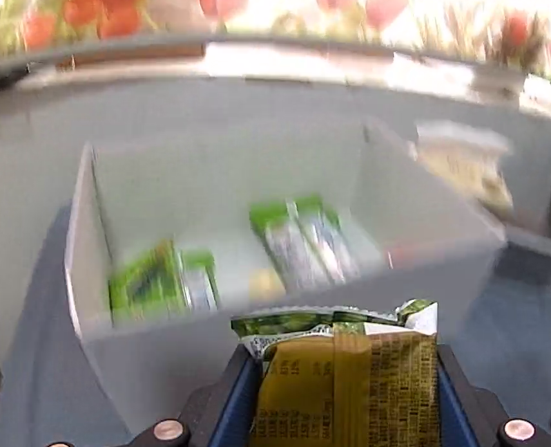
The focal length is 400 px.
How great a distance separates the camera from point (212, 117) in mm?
522

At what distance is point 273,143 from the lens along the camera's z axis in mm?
377

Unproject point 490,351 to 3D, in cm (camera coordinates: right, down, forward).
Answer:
(19.4, 11.7, 31.0)

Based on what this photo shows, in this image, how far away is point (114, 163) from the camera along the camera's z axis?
0.33 metres

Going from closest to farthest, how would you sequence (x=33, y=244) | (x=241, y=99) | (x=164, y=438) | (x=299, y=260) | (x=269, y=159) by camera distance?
(x=164, y=438), (x=299, y=260), (x=269, y=159), (x=241, y=99), (x=33, y=244)

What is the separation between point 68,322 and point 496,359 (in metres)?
0.39

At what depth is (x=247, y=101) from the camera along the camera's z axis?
51.7 cm

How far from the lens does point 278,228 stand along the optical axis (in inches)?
15.26

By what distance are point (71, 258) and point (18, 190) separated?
1.442ft

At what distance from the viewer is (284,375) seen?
0.10 metres

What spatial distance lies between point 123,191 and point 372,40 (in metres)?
0.38

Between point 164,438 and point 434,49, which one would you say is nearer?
point 164,438

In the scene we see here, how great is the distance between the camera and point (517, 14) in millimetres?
493

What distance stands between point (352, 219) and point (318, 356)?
0.37 meters

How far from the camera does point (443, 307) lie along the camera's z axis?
27.5cm

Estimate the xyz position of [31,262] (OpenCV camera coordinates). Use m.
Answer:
(-0.432, 0.059, 0.597)

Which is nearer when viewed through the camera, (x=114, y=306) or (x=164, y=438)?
(x=164, y=438)
